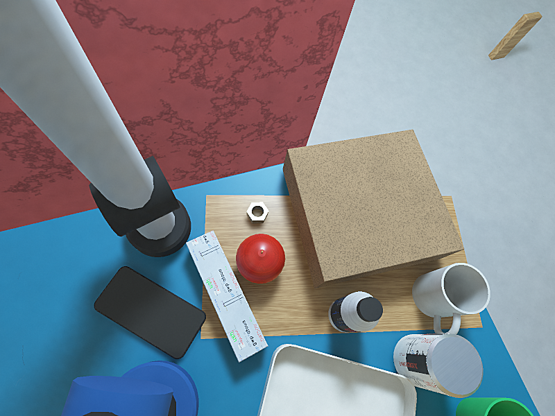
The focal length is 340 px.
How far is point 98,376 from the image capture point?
34.3 cm

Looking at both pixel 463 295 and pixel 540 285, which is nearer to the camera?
pixel 463 295

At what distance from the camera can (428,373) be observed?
42.5 centimetres

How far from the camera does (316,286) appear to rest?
537mm

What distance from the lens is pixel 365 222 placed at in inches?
20.55

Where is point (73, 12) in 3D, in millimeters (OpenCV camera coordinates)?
(-340, -325, 566)

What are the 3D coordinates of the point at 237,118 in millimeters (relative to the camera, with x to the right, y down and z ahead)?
(-115, -259, 979)

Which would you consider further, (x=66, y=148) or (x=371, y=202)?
(x=371, y=202)

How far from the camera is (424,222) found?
0.53 metres

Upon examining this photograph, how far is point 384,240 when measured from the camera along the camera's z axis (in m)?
0.52

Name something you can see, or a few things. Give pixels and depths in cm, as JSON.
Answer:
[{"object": "phone", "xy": [150, 312], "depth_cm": 50.7}, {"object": "mug", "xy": [457, 289], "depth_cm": 55.3}, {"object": "bottle", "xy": [355, 313], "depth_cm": 44.2}, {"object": "box", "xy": [227, 296], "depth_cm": 49.6}]

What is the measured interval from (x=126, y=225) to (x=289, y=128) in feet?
2.62

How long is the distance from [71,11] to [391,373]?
2.488ft

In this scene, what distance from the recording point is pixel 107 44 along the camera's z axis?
25.13 inches

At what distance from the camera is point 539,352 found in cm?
140.7

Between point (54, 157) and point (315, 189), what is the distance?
0.74 m

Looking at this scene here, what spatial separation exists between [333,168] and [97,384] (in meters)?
0.41

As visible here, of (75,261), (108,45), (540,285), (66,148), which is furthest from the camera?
(540,285)
